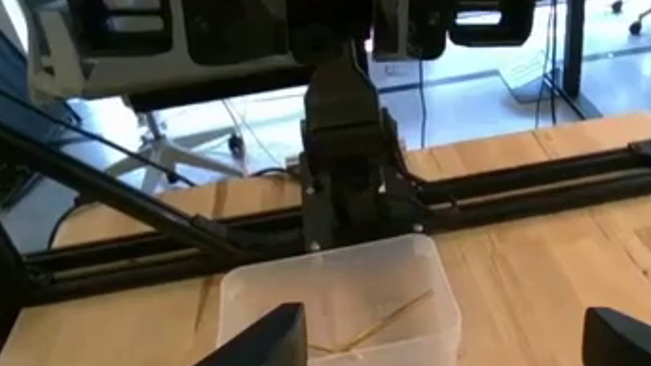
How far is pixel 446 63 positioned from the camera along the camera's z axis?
124.43 inches

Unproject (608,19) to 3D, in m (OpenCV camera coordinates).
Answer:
(1.593, -0.920, 3.339)

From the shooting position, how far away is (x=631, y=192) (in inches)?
25.08

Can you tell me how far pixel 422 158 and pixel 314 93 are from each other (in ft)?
0.833

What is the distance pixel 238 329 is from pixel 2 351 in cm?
24.6

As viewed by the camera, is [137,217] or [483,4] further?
[137,217]

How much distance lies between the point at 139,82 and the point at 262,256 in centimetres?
47.4

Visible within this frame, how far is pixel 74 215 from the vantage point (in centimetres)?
78.7

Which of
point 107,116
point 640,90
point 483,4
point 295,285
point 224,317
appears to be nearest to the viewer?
point 483,4

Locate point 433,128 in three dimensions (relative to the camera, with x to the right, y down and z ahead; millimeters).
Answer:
(472, -234, 2625)

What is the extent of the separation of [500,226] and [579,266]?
100mm

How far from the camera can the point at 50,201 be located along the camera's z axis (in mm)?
2508

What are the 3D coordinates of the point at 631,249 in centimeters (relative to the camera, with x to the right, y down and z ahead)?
(30.0, 6.5, 56.8)

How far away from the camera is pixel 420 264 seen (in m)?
0.553

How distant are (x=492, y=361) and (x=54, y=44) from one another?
2.057 m

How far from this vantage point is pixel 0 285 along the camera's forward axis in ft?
2.103

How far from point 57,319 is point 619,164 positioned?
24.47 inches

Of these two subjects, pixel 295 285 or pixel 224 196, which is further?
pixel 224 196

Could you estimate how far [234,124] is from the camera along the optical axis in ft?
9.059

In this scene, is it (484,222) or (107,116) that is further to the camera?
(107,116)

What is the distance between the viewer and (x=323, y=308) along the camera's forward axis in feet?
1.872

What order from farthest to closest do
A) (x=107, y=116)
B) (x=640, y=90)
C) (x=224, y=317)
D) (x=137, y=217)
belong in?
1. (x=107, y=116)
2. (x=640, y=90)
3. (x=137, y=217)
4. (x=224, y=317)

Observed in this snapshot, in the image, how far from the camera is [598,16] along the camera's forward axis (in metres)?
3.353
